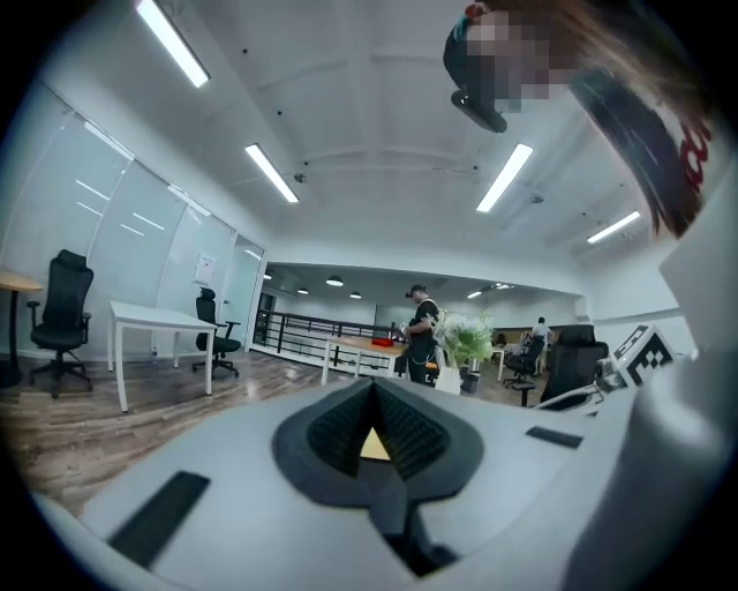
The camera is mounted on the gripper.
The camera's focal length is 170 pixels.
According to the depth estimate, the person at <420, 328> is 1.9 m from the camera.
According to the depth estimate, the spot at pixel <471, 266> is 3.1 m from the camera.
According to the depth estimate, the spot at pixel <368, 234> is 3.4 m from the camera.
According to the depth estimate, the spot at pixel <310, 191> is 3.1 m from the camera.
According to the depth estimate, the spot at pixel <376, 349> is 2.0 m from the camera.
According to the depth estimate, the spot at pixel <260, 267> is 3.4 m from the camera.
